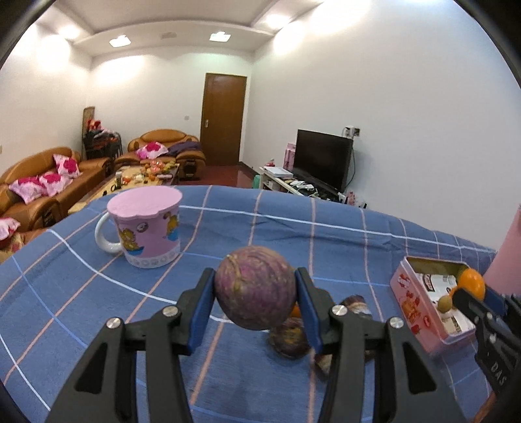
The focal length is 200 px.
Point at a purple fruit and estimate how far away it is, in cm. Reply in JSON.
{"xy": [256, 287], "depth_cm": 9.0}
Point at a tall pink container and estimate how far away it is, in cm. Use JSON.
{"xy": [143, 213], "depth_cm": 18.9}
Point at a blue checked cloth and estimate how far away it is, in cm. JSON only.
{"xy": [335, 241], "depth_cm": 28.4}
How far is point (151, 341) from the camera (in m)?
0.054
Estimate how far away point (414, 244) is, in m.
0.268
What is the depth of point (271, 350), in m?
0.151
